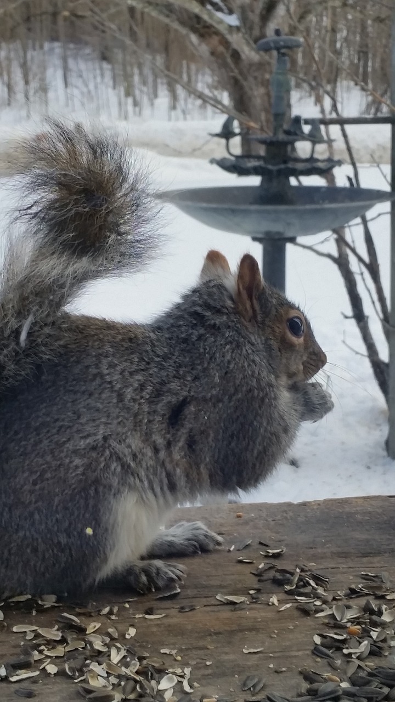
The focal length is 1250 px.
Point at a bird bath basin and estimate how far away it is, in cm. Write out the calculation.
Position in the image: (275, 217)
Edge pixels: (161, 198), (389, 198)
Span in pixels = 389 - 161 = 228 px
Real span ≈ 52.0 cm
Distance from the camera = focal length × real span / span in pixels = 1250 × 52.0 / 228 = 285.1 cm
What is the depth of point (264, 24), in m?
3.957
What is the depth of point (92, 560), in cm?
210.7
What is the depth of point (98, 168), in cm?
219.0
